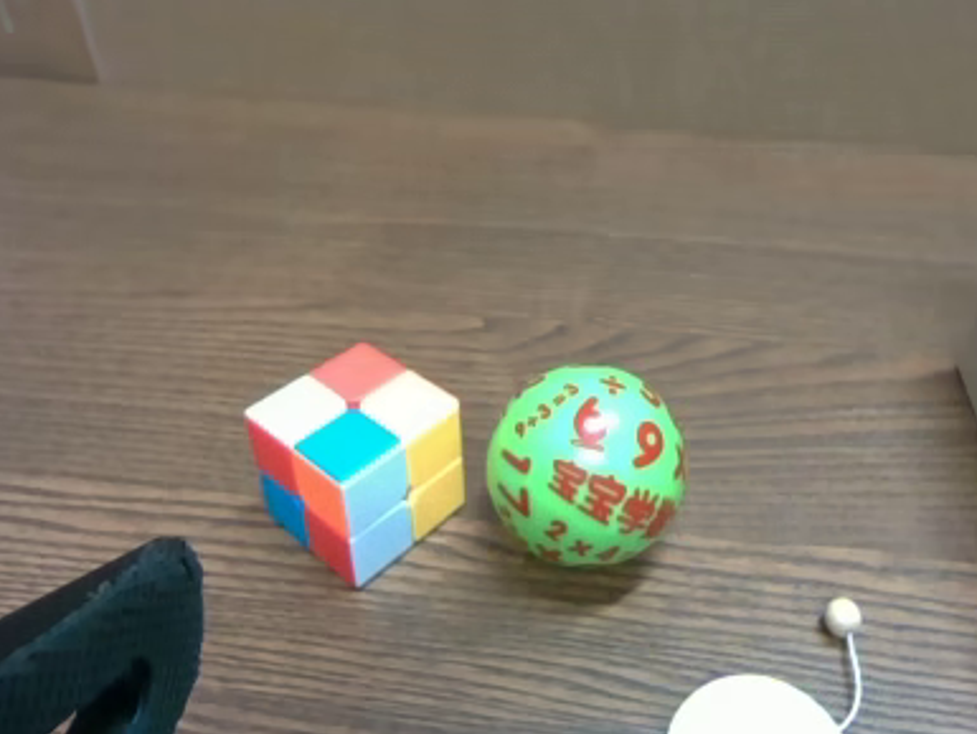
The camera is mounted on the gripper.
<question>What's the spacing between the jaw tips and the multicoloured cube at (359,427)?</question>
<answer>0.18 metres</answer>
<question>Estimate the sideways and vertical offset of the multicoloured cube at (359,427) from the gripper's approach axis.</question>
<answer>0.08 metres left / 0.08 metres down</answer>
